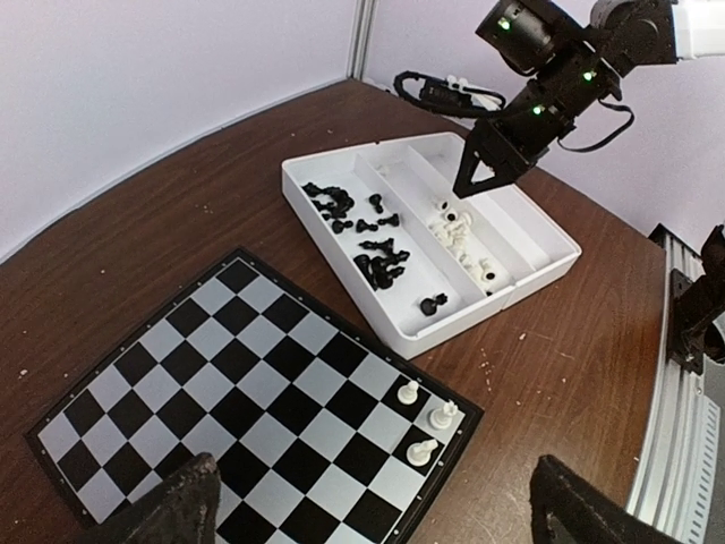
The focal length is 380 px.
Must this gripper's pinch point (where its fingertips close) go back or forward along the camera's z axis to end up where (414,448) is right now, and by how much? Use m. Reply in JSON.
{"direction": "forward", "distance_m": 0.159}

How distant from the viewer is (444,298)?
0.374m

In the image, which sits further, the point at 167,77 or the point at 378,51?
the point at 378,51

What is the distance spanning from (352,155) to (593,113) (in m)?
0.436

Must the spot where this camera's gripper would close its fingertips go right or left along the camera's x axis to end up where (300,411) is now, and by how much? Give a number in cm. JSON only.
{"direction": "left", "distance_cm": 5.6}

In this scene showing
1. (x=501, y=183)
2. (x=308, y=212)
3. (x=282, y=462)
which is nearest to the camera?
(x=282, y=462)

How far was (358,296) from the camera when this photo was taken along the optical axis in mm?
351

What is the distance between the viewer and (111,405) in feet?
0.809

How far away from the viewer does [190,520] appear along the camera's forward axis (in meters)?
0.076

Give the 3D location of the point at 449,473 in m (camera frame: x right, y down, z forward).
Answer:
(0.059, 0.146, 0.263)

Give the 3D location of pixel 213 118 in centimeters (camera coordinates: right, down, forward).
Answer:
(-25.8, -26.6, 54.3)

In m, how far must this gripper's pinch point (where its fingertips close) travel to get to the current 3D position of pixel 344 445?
0.186

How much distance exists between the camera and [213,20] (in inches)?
16.92

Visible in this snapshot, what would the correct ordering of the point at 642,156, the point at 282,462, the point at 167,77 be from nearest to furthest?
1. the point at 282,462
2. the point at 167,77
3. the point at 642,156

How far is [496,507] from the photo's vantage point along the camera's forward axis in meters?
0.261

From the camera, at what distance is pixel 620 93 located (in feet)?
0.867

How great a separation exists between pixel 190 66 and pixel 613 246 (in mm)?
687

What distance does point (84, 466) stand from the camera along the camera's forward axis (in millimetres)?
211

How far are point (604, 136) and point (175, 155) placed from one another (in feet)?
2.305

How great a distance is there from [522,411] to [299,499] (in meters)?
0.210

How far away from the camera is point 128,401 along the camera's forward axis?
0.827ft

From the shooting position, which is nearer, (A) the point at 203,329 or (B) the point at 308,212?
(A) the point at 203,329

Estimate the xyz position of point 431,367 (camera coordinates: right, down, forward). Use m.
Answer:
(0.053, 0.077, 0.337)

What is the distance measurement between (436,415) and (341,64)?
73.0 centimetres

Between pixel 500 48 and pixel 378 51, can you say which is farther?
pixel 378 51

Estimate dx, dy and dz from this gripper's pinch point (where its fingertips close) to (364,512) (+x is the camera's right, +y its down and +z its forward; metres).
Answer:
(-0.007, 0.109, 0.142)

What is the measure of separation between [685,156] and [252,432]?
2.429ft
